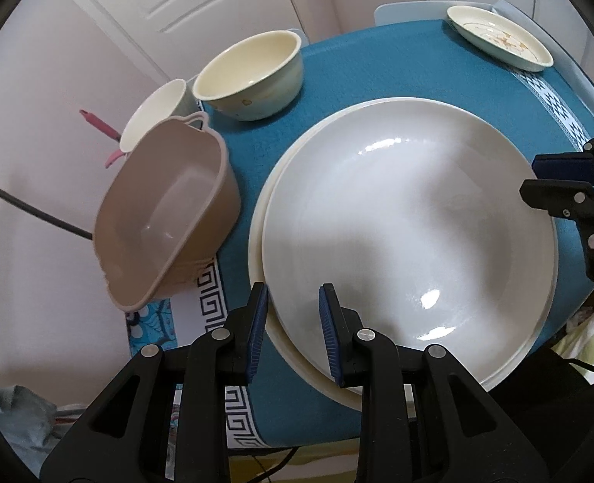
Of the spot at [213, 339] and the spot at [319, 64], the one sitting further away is the spot at [319, 64].
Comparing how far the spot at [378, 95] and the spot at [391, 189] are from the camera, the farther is the spot at [378, 95].
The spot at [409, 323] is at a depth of 0.13 m.
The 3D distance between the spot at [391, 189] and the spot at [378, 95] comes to 0.15 m.
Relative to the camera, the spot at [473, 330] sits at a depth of 0.11 m.
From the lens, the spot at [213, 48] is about 0.85 m away.
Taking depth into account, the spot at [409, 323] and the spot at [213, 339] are 0.12 m apart.
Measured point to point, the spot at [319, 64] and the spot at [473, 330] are 0.36 m apart.
